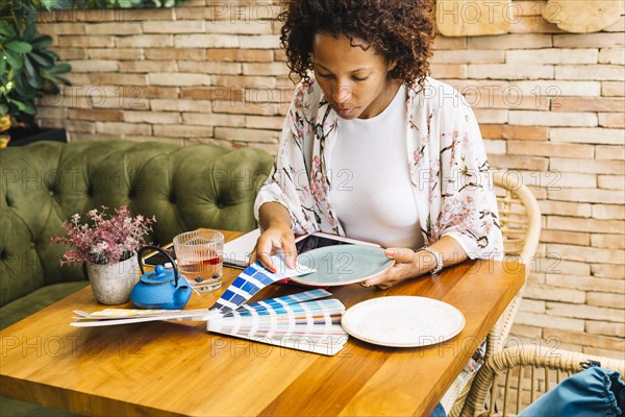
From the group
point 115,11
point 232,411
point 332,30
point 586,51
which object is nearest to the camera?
point 232,411

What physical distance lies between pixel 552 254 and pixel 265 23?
1.35 metres

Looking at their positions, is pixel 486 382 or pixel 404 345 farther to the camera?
pixel 486 382

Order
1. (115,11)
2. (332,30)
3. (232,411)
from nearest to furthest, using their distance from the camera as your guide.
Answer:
(232,411) < (332,30) < (115,11)

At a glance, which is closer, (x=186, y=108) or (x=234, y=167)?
(x=234, y=167)

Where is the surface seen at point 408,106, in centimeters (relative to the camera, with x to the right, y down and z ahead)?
(24, -26, 182)

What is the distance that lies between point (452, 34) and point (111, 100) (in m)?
1.51

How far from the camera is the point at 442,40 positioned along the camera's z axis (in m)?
2.48

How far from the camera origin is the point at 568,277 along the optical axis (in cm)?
252

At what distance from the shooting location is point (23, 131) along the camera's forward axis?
323 centimetres

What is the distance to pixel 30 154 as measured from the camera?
280 centimetres

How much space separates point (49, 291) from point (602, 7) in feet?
7.06

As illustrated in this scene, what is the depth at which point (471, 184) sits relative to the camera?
69.4 inches

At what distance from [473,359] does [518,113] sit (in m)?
0.99

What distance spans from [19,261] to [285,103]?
3.83 feet

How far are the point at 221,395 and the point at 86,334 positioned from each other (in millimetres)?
401

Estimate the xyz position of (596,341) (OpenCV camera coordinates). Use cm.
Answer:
(99, 46, 253)

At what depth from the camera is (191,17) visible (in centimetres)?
287

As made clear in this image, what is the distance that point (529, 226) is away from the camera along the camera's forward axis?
2084 millimetres

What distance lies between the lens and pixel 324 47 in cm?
164

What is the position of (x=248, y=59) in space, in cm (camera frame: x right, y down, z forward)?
(-25, -58, 283)

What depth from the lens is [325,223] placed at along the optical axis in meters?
1.96

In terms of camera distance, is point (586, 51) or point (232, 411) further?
point (586, 51)
